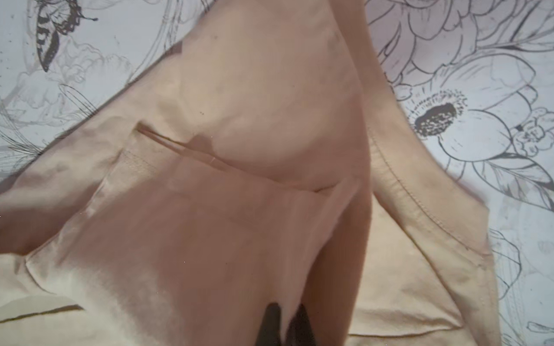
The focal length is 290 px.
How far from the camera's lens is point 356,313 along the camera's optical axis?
20.9 centimetres

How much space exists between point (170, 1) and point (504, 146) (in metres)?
0.220

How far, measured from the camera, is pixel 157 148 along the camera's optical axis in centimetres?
21.8

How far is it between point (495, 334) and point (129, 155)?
27.5cm

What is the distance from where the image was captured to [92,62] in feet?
0.722

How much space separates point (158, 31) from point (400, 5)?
6.13 inches

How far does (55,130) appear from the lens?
0.247 m

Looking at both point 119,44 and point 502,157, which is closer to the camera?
point 502,157

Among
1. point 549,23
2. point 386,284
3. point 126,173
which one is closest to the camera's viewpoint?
point 549,23

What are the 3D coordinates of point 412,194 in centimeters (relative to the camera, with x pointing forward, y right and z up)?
(17.9, 8.4, -1.2)

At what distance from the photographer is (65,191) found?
0.255 m

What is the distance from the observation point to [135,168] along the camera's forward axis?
0.227 m

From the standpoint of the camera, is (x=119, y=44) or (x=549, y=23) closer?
(x=549, y=23)

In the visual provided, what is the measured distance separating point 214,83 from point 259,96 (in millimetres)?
32

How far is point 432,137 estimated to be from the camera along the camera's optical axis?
0.547 feet

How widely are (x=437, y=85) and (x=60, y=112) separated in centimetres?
27.7

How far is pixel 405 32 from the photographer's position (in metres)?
0.156

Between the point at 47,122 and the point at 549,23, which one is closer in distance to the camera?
the point at 549,23

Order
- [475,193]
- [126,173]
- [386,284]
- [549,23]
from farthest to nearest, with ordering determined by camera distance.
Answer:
[126,173], [386,284], [475,193], [549,23]

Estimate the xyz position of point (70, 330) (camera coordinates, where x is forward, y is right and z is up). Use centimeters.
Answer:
(29.7, -19.8, -14.0)

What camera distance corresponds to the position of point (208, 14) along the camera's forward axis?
0.601 feet

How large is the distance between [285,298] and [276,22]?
141 millimetres

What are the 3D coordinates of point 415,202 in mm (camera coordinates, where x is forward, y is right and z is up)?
(180, 86, -17)
